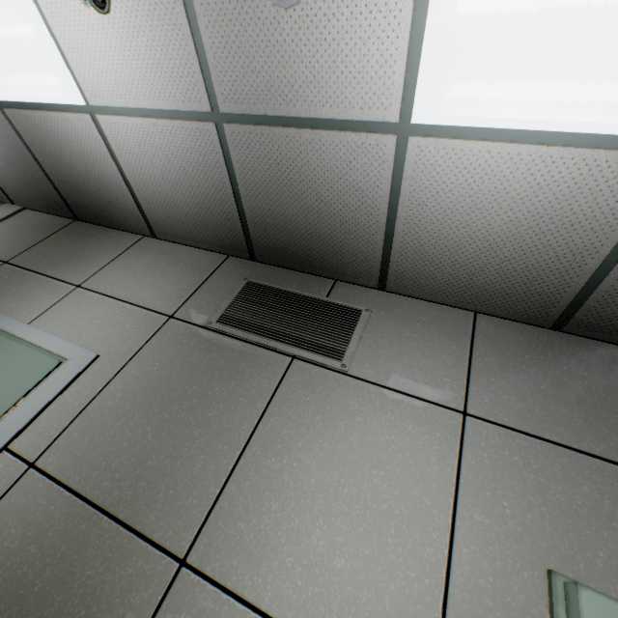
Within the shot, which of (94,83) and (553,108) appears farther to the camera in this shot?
(94,83)

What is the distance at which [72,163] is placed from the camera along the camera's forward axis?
8.05ft

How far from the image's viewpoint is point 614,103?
3.47ft

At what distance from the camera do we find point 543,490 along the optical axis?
49.7 inches

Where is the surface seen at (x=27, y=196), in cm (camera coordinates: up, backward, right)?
(113, -310, -283)

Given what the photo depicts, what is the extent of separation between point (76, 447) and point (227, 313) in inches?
40.6

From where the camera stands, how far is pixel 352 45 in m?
1.23

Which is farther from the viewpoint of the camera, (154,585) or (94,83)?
(94,83)

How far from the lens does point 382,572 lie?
113cm

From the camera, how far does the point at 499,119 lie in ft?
3.96

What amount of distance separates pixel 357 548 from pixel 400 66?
1.88 m

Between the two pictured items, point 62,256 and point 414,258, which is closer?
point 414,258

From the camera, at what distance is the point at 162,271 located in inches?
95.2

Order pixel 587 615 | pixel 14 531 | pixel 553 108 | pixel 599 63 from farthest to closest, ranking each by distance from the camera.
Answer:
pixel 14 531, pixel 553 108, pixel 599 63, pixel 587 615

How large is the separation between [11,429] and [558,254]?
286cm

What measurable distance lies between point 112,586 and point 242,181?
2002mm

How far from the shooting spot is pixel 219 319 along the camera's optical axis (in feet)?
6.61

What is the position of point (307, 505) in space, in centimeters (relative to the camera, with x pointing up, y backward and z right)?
(-82, -128, -1)

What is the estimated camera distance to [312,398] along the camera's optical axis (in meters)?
1.61

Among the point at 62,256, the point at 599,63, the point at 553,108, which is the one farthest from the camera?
the point at 62,256

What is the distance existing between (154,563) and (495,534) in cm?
131

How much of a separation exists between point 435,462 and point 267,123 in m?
1.83

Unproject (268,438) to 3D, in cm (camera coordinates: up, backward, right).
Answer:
(-62, -148, -19)
